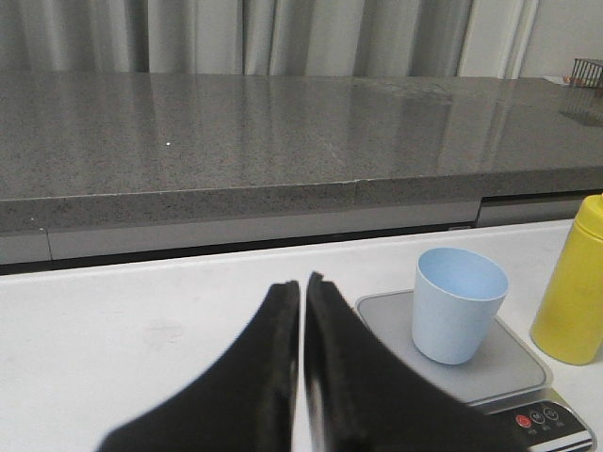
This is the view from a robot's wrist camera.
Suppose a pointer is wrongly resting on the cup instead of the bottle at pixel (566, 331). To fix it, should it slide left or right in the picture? right
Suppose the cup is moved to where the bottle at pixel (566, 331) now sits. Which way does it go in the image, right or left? right
